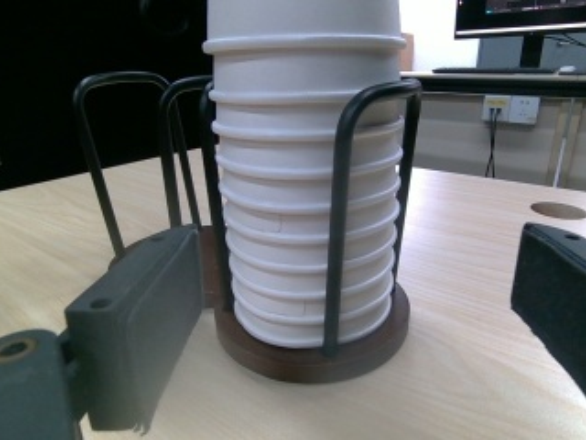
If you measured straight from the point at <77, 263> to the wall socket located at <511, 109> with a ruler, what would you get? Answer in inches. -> Close to 55.0 inches.
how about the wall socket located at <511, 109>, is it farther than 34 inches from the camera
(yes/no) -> Yes
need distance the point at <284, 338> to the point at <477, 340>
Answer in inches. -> 4.0 inches
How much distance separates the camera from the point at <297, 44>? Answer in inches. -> 5.4 inches.
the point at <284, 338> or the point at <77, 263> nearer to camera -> It looks like the point at <284, 338> is nearer.
